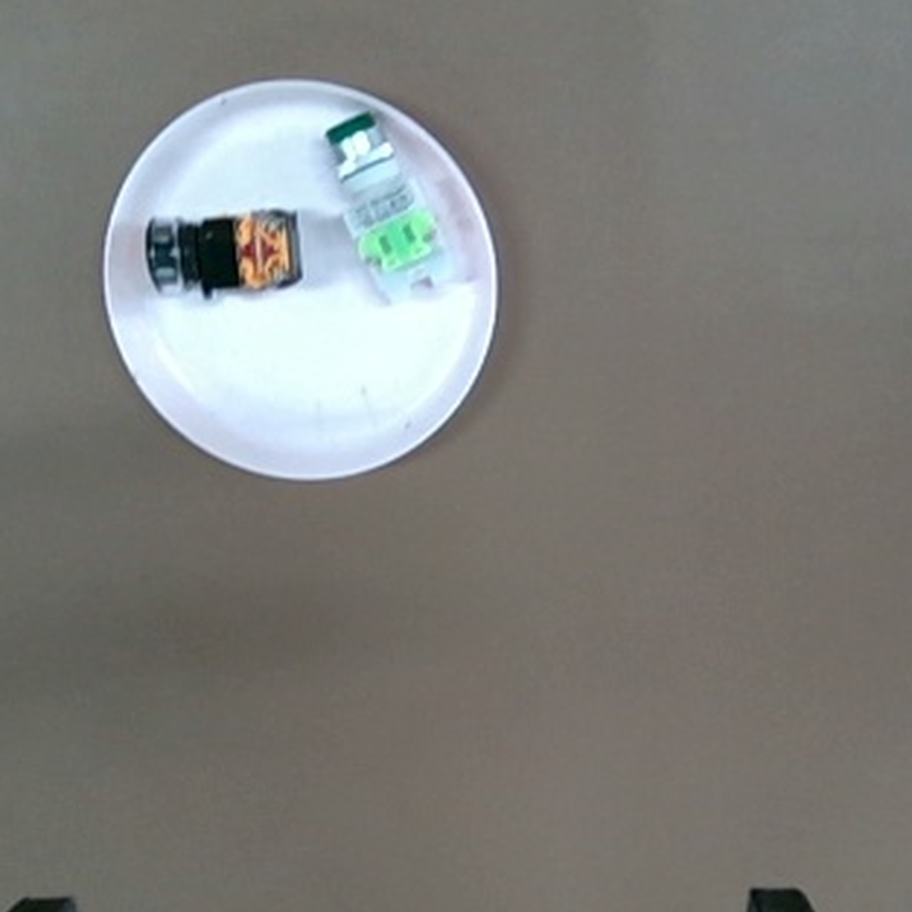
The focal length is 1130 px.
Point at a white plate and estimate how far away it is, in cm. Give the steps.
Position in the image: (319, 377)
Opposite edges: (301, 83), (301, 476)
Size in pixels = 476 - 83 = 393 px
True size ≈ 18.5 cm
Distance = focal length × true size / size in pixels = 1130 × 18.5 / 393 = 53.2 cm
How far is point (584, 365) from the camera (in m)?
0.555
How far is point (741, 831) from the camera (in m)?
0.622
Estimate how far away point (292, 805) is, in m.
0.624
